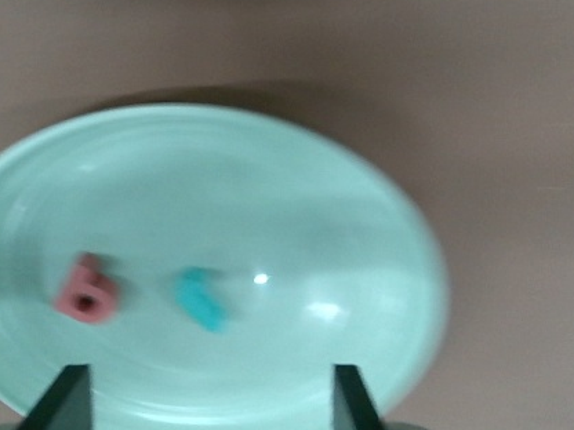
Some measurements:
Operator: how far forward along the gripper's axis is the green plate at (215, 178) relative to the finger tips
Reply in plain English.
Robot: The green plate is 5 cm ahead.
Operator: With a tolerance of 4 cm, is the gripper pointed at the green plate?
Robot: no
